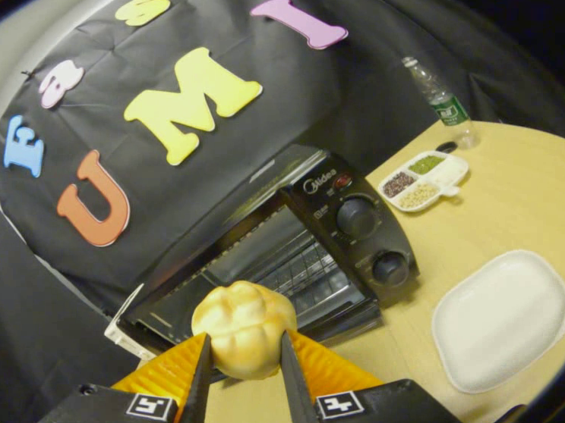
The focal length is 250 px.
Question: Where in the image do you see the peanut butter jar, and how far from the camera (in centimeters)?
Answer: No peanut butter jar visible

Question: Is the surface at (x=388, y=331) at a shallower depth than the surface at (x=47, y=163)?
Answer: Yes

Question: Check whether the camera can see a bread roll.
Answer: Yes

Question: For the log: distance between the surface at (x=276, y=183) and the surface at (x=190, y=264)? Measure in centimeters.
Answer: 11.4 cm

